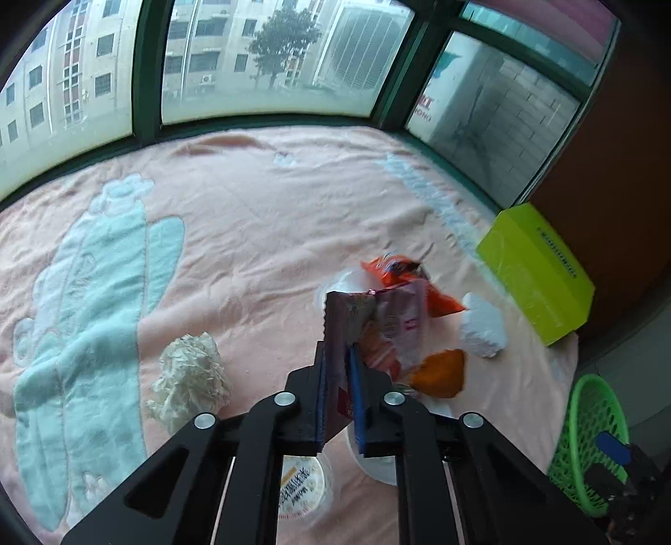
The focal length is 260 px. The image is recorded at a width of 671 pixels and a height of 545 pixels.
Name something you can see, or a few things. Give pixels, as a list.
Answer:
- pink snack wrapper [377, 323]

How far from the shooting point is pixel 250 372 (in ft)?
0.585

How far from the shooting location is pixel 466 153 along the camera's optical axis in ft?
2.945

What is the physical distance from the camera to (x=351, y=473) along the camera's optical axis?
15.1 centimetres

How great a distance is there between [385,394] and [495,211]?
0.610m

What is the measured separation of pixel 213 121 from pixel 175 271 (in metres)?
0.370

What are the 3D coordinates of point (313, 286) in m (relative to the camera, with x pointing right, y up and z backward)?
(-0.020, -0.001, -0.243)

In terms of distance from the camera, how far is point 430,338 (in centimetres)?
24.4

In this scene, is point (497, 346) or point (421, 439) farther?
point (497, 346)

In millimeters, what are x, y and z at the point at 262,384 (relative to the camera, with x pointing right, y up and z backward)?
(-53, -74, -176)

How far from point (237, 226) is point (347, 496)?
0.272 m

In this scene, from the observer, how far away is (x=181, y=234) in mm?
233

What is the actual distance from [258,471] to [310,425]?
2.4cm

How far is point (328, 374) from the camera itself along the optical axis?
100mm

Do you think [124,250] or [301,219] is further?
[301,219]

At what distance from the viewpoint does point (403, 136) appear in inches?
25.34

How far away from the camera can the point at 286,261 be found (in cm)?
25.0
